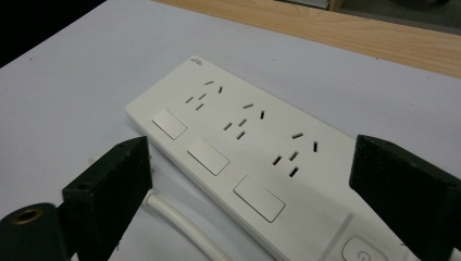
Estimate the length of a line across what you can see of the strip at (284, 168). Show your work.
Physical size ~ 8.6 cm
Opposite edges: (237, 220), (326, 124)
Size in pixels = sqrt((326 - 237)**2 + (220 - 124)**2) = 131 px
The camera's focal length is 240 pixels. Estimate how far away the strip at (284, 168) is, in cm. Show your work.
Depth = focal length * physical size / size in pixels = 240 * 8.6 / 131 = 15.8 cm
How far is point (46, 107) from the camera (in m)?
0.255
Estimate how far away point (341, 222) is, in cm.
12.4
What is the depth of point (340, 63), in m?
0.226
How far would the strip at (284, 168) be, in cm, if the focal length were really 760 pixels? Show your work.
Depth = focal length * physical size / size in pixels = 760 * 8.6 / 131 = 49.9 cm
